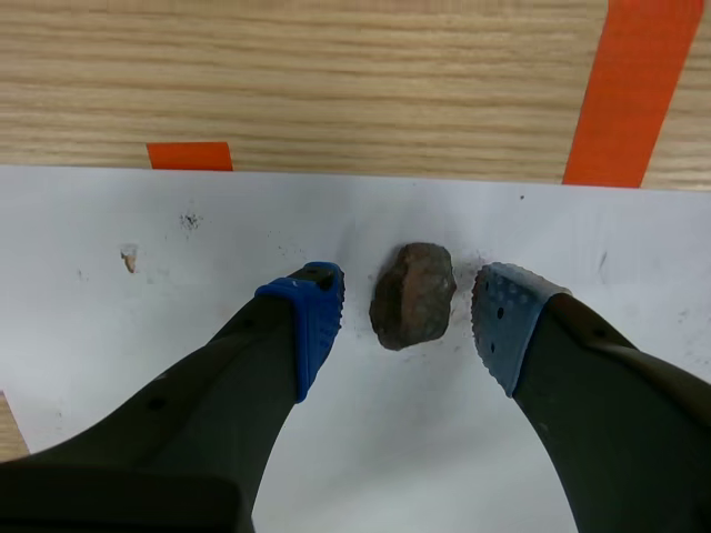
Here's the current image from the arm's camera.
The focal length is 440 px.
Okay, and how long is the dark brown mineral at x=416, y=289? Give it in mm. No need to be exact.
30

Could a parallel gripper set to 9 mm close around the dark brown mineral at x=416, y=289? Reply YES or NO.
NO.

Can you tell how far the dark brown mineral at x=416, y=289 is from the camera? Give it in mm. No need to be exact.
112

